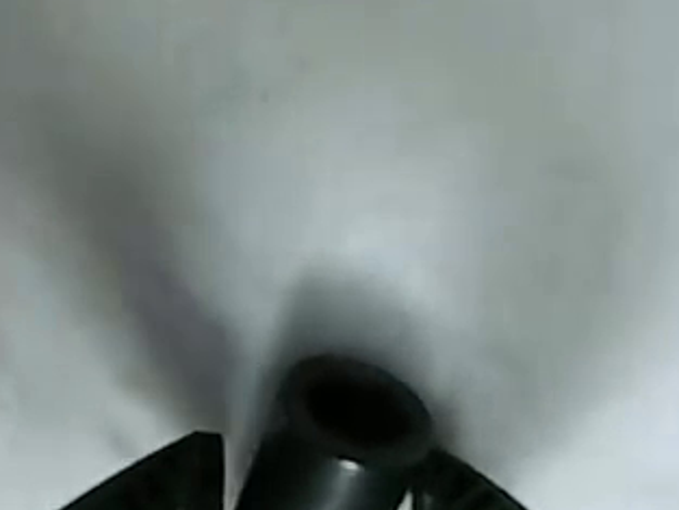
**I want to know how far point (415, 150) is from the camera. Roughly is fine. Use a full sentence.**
Measured from the camera, point (415, 150) is 12 centimeters away.

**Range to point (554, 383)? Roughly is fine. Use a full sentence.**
From where the picture was taken, point (554, 383) is about 13 centimeters away.

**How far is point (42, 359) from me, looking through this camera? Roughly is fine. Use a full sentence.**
Relative to the camera, point (42, 359) sits at a depth of 15 centimeters.

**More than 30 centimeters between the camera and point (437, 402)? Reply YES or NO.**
NO.

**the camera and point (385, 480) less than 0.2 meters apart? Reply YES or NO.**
YES.

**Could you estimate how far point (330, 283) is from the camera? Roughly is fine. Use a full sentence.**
Point (330, 283) lies at roughly 13 centimeters from the camera.

